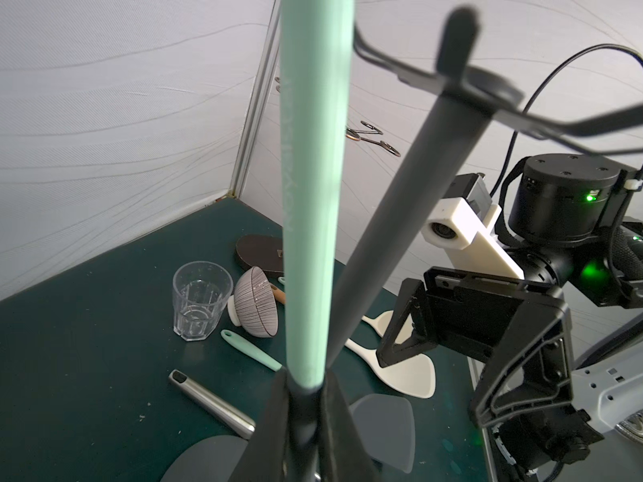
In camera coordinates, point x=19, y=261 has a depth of 33.2 cm.
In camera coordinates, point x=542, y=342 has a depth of 18.1 cm.
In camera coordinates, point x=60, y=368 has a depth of 30.4 cm.
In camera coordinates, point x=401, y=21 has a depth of 53.6 cm.
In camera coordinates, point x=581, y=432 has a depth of 40.9 cm.
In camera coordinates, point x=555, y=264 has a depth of 24.4 cm.
